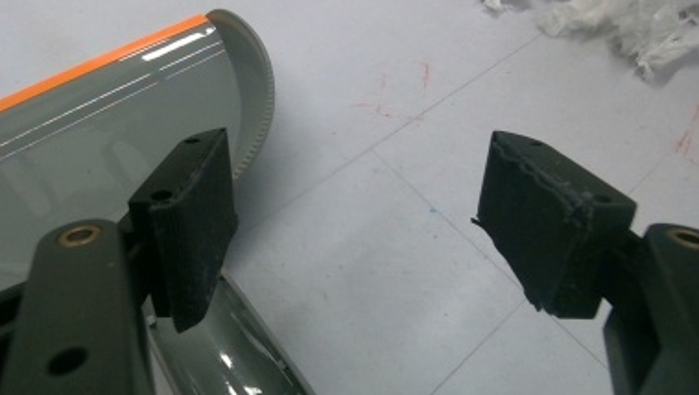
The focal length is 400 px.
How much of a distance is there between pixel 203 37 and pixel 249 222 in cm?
12.1

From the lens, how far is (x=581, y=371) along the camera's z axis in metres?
0.143

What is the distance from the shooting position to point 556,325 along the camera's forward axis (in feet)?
0.496

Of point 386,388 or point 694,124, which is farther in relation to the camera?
point 694,124

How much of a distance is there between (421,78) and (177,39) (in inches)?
5.43

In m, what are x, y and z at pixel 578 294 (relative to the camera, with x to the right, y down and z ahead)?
(0.046, 0.019, 0.082)

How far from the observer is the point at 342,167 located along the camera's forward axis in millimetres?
186

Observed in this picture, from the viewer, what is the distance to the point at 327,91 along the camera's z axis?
0.693ft

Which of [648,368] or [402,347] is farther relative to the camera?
[402,347]

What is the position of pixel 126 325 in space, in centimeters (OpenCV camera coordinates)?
(-3.2, 1.8, 5.5)

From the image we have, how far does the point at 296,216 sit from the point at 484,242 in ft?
0.261

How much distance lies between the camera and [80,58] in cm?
21.7

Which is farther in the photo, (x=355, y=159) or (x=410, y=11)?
(x=410, y=11)

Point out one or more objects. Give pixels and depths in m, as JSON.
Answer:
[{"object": "scraps", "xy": [616, 6], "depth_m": 0.233}, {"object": "dustpan", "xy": [82, 148], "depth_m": 0.185}]

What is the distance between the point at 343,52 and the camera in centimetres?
22.8

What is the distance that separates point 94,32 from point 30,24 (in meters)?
0.042

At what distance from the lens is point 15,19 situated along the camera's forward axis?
0.233 meters

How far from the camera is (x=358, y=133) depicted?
197 millimetres
